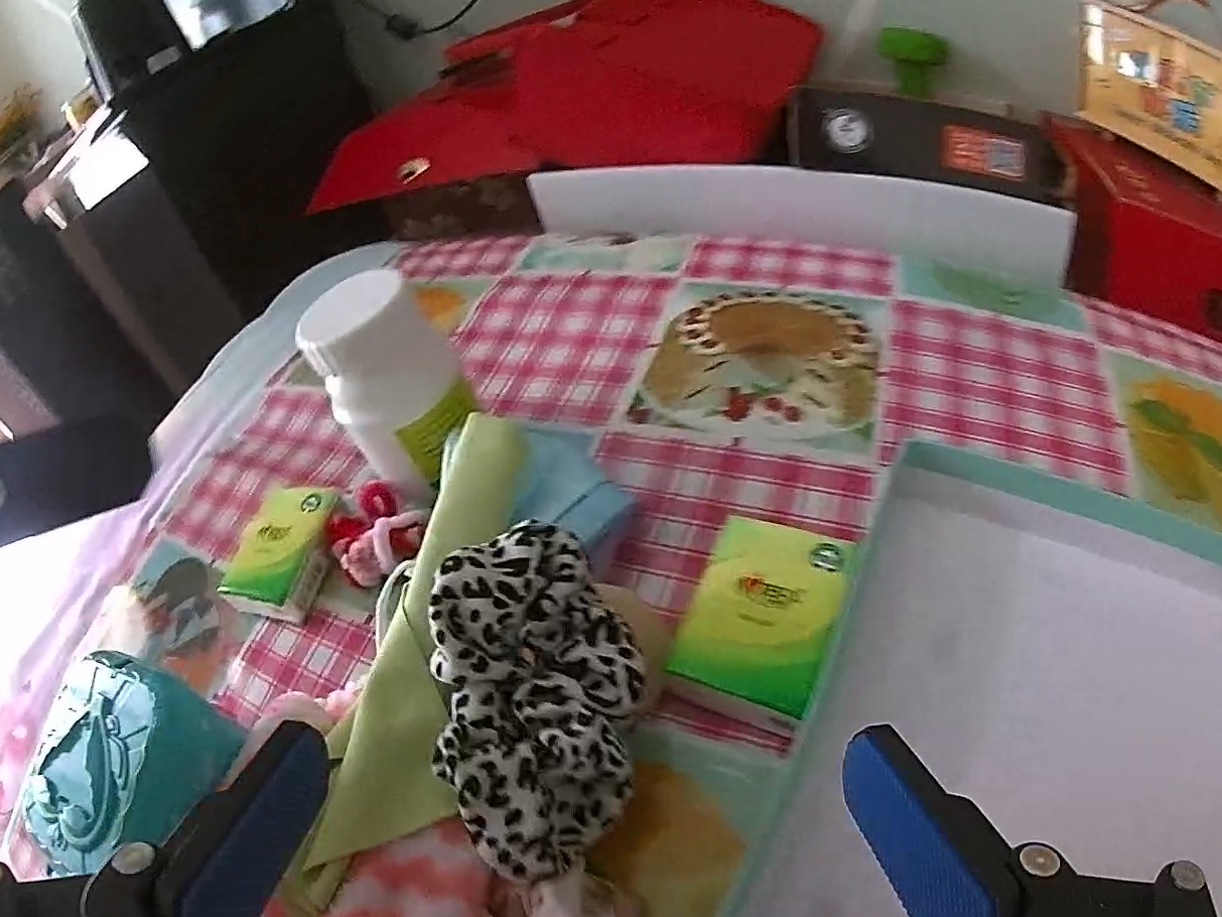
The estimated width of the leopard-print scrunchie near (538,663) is 0.05m.
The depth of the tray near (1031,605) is 0.17m.
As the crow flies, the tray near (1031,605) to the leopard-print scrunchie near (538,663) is 0.17m.
